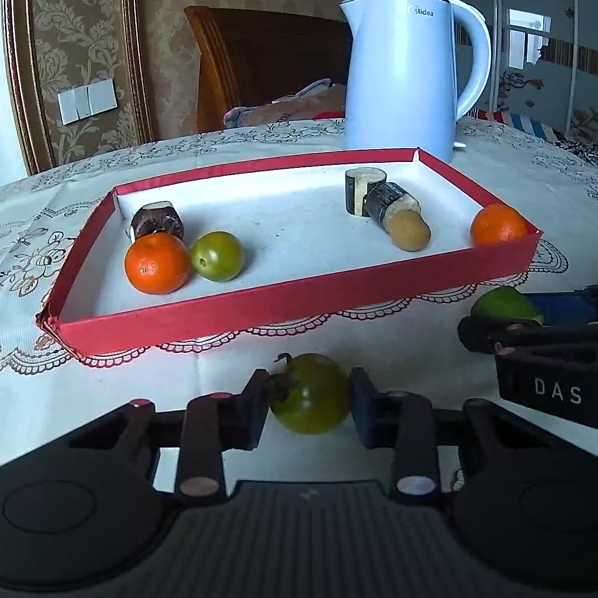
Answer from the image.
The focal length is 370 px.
### What would you say the width of the green tomato at column 218, row 256 is?
Approximately 3.3 cm

### Estimate depth: the wooden headboard.
Approximately 119.2 cm

### Tell me the distance between the camera and the orange tomato at column 157, row 265.
Approximately 21.4 cm

### Need to know the nearer one: the white electric kettle or the green tomato at column 218, row 256.
The green tomato

